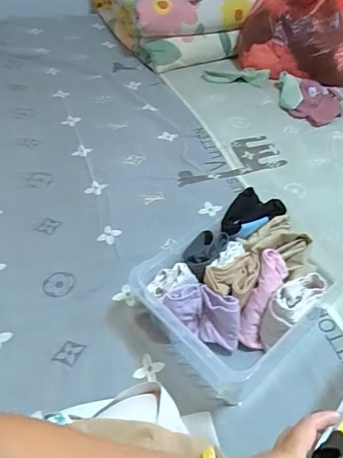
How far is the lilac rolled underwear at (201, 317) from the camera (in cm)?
62.7
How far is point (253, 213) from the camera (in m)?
0.698
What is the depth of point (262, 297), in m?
0.612
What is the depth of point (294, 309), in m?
0.598
